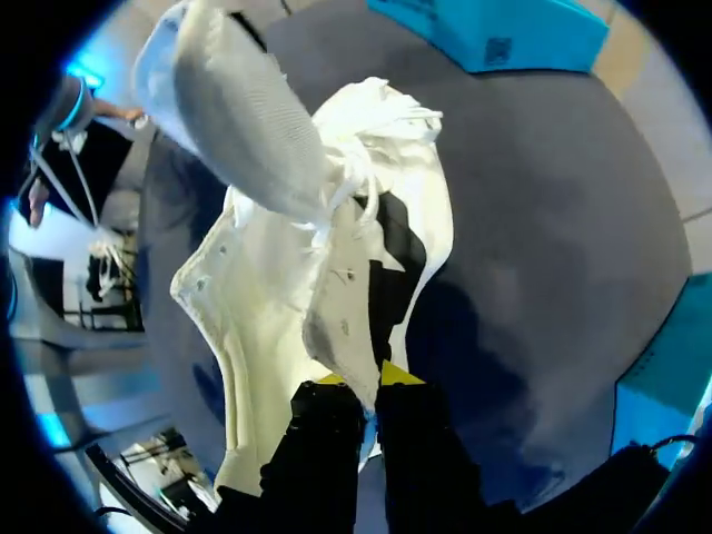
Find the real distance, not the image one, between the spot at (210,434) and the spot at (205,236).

28.7 cm

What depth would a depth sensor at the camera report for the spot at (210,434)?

22.2 cm

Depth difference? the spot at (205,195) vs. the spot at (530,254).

8.2 cm

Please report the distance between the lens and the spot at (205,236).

24.3 cm

